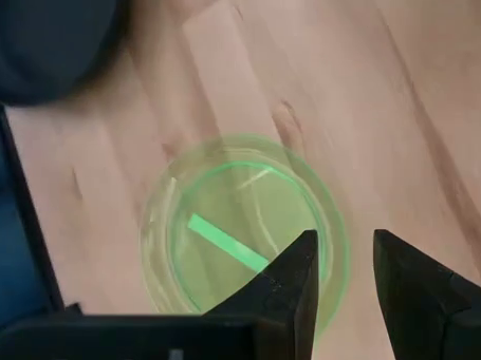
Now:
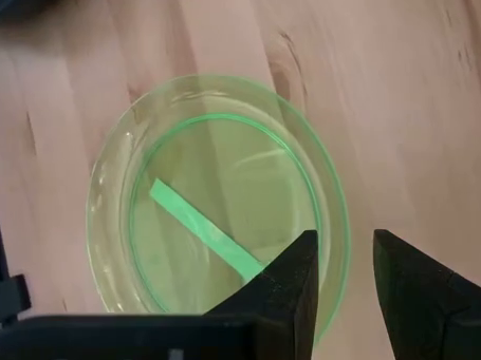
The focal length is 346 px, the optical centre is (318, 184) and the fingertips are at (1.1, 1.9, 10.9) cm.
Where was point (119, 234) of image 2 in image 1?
[167, 260]
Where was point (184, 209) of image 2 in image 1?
[218, 235]
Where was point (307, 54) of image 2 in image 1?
[303, 116]
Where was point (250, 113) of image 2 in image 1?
[263, 160]
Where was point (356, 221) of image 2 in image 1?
[350, 236]
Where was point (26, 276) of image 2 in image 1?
[82, 303]
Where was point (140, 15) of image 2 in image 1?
[168, 89]
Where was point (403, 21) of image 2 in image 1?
[368, 90]
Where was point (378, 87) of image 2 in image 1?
[356, 137]
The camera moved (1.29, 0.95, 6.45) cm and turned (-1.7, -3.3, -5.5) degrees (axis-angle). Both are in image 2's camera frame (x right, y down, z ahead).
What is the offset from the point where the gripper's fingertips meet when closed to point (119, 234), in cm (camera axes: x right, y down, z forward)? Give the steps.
Same point in image 1: (167, 260)
Lens distortion: small
Without the rotation = (167, 260) rotated by (1.7, 3.3, 5.5) degrees = (185, 234)
Parallax in x = 185 - 119 = 66 px
Pixels from centre = 185 - 318 = -133 px
Depth = (focal length × move right - pixels from centre × move ahead) / parallax = (346 × 1.29 - (-133) × 6.45) / 66 = (446.34 - (-857.85)) / 66 = 1304.19 / 66 = 19.8 cm
Right of the camera = (x - centre x) × depth / focal length = (119 - 318) × 19.8 / 346 = -11.4 cm
Down from the camera = (y - centre y) × depth / focal length = (234 - 184) × 19.8 / 346 = 2.9 cm
Offset = (right, down, depth) - fingertips = (-11.4, 2.9, 19.8) - (1.1, 1.9, 10.9) = (-12.5, 1.0, 8.9) cm
Between the fingers? no
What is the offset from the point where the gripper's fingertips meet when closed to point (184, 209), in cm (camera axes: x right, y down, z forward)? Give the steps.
Same point in image 1: (218, 235)
Lens distortion: small
Without the rotation = (218, 235) rotated by (1.7, 3.3, 5.5) degrees = (236, 215)
Parallax in x = 236 - 184 = 52 px
Pixels from centre = 236 - 318 = -82 px
Depth = (focal length × move right - pixels from centre × move ahead) / parallax = (346 × 1.29 - (-82) × 6.45) / 52 = (446.34 - (-528.9)) / 52 = 975.24 / 52 = 18.8 cm
Right of the camera = (x - centre x) × depth / focal length = (184 - 318) × 18.8 / 346 = -7.3 cm
Down from the camera = (y - centre y) × depth / focal length = (209 - 184) × 18.8 / 346 = 1.4 cm
Offset = (right, down, depth) - fingertips = (-7.3, 1.4, 18.8) - (1.1, 1.9, 10.9) = (-8.4, -0.5, 7.9) cm
Between the fingers? no
